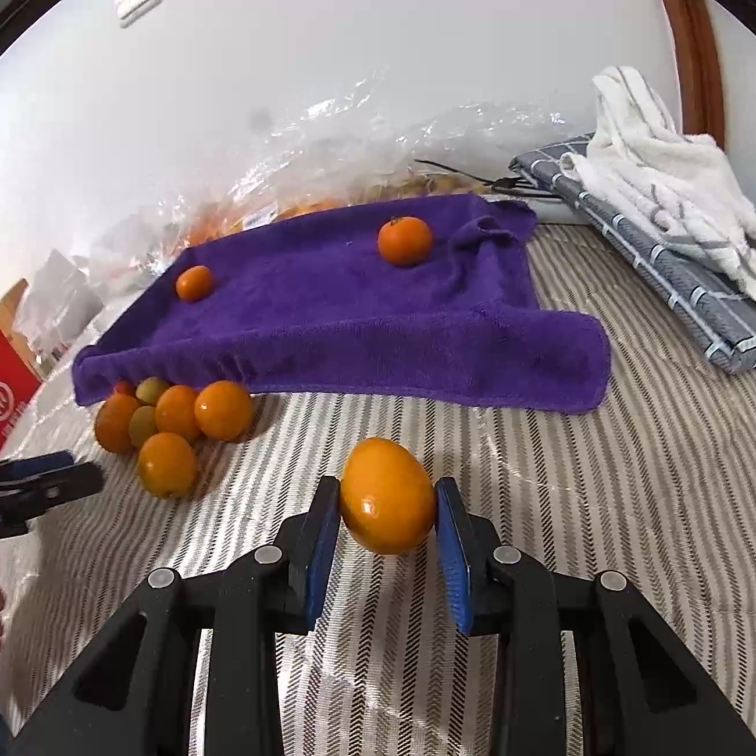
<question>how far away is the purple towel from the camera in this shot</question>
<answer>About 25.0cm from the camera.</answer>
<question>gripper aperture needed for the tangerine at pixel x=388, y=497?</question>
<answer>The tangerine at pixel x=388, y=497: about 2.9cm.</answer>
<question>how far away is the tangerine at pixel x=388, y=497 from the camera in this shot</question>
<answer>10.3cm from the camera.</answer>
